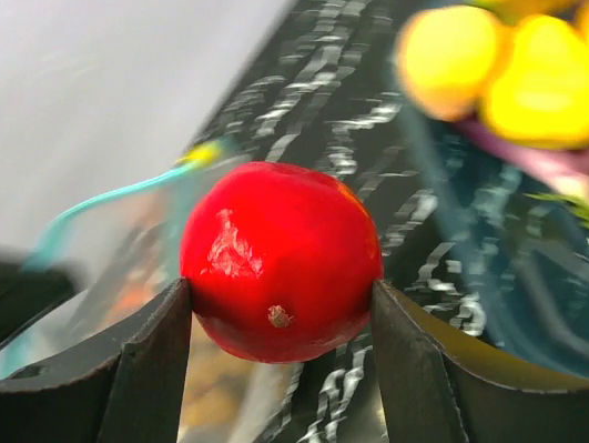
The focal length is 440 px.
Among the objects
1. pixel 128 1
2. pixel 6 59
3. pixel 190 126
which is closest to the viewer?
pixel 6 59

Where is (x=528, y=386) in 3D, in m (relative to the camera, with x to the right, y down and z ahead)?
(0.033, 0.023, 0.060)

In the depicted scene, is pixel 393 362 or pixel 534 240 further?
pixel 534 240

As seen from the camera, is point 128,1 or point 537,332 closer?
point 537,332

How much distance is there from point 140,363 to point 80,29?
0.530 meters

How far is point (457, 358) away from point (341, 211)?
6.6cm

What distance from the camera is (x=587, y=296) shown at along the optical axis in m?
0.320

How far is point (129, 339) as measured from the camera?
9.2 cm

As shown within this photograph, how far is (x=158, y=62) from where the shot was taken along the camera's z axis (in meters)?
0.577

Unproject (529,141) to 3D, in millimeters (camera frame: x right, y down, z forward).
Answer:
(167, -57, 311)

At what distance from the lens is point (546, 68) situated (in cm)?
29.9

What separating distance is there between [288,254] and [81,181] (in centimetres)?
53.0

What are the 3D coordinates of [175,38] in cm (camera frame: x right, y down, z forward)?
(-15.8, -24.4, 58.1)

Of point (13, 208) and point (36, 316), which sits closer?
point (36, 316)

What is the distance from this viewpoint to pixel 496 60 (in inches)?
12.59

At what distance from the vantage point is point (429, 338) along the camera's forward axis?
0.093 meters

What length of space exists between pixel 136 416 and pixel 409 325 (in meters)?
0.064

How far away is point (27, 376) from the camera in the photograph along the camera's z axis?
7.0cm

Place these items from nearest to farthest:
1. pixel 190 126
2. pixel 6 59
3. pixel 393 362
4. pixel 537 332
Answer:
pixel 393 362 < pixel 537 332 < pixel 6 59 < pixel 190 126

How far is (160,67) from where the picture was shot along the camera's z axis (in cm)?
58.2

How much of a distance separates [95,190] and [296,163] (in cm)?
28.8

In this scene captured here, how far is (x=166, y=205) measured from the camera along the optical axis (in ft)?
0.793

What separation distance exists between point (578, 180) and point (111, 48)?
1.696ft
